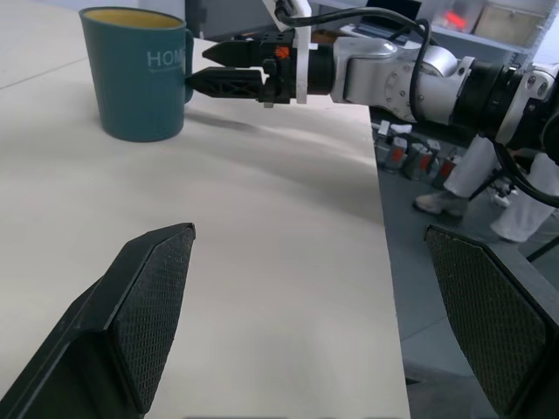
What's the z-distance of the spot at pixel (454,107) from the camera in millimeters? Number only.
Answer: 277
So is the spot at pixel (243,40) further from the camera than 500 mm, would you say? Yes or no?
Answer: no
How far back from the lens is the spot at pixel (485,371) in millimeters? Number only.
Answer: 72
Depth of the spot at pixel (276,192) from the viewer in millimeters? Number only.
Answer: 288
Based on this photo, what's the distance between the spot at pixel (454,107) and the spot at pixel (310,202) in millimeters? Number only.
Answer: 139
